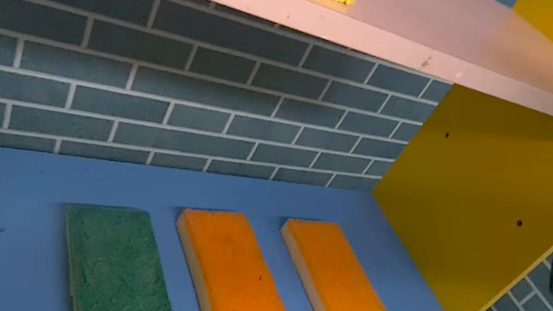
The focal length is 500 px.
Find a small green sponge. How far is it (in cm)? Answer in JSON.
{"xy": [122, 308], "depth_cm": 36.4}
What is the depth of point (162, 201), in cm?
48.4
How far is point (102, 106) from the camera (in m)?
0.615
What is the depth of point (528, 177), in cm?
50.1
